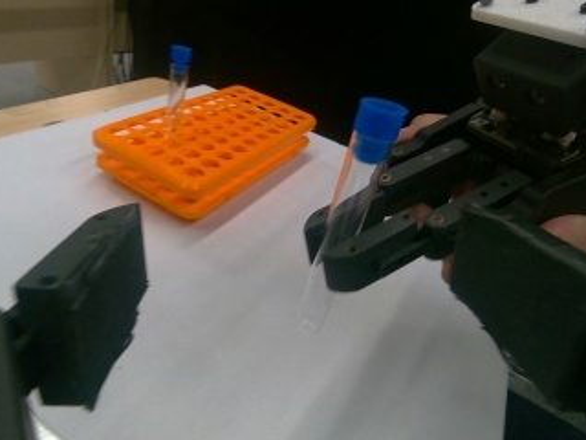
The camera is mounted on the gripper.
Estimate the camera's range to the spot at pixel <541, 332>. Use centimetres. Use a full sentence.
The camera sees the spot at pixel <541, 332> at a depth of 8 centimetres.
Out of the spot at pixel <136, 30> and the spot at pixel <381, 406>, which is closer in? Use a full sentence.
In the depth comparison of the spot at pixel <136, 30> and the spot at pixel <381, 406>, the closer one is the spot at pixel <381, 406>.
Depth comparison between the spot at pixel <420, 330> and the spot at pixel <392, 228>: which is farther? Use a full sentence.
Between the spot at pixel <392, 228> and the spot at pixel <420, 330>, the one that lies farther from the camera is the spot at pixel <420, 330>.
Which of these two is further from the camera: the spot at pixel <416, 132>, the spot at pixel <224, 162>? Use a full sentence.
Of the two, the spot at pixel <416, 132> and the spot at pixel <224, 162>, the farther is the spot at pixel <224, 162>.
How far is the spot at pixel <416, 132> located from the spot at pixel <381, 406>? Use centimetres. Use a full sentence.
The spot at pixel <416, 132> and the spot at pixel <381, 406> are 17 centimetres apart.
